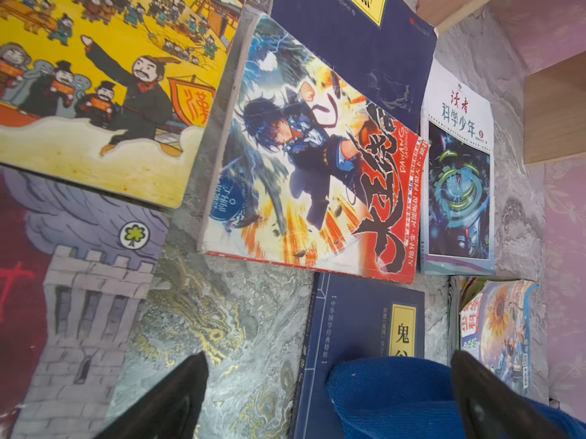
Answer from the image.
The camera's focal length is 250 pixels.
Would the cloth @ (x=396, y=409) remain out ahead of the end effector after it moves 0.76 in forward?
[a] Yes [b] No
a

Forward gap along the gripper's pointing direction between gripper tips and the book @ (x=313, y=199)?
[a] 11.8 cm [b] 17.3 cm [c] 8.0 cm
a

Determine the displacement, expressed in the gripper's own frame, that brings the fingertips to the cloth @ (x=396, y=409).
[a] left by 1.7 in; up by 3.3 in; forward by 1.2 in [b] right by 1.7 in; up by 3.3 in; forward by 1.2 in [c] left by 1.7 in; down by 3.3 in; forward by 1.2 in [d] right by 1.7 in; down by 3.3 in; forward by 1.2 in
d

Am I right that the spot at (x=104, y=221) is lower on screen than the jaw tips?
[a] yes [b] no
b

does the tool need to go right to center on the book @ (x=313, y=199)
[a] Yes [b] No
b

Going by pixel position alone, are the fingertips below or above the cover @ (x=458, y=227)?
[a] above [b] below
b

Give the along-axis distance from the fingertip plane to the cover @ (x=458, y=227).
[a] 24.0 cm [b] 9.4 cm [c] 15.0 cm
a

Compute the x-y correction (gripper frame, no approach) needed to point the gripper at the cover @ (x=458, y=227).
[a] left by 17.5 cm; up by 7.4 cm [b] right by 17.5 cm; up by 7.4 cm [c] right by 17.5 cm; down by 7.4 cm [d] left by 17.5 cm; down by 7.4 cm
c

